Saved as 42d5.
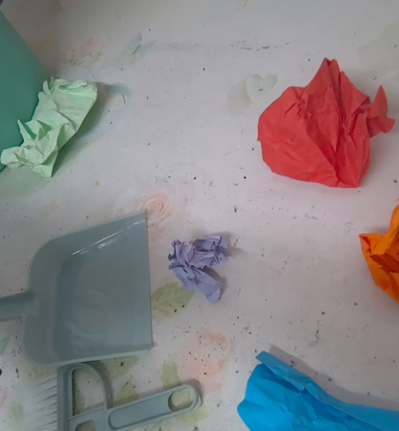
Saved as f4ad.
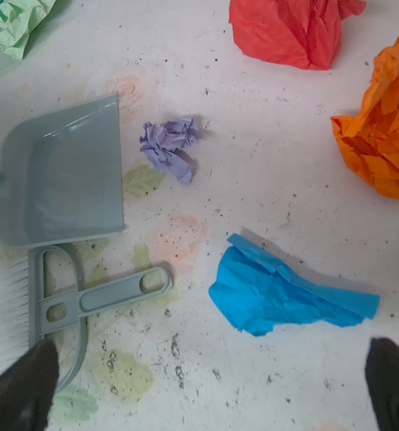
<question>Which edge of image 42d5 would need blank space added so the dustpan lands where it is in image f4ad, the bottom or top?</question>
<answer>bottom</answer>
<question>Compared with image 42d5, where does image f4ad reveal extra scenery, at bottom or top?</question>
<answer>bottom</answer>
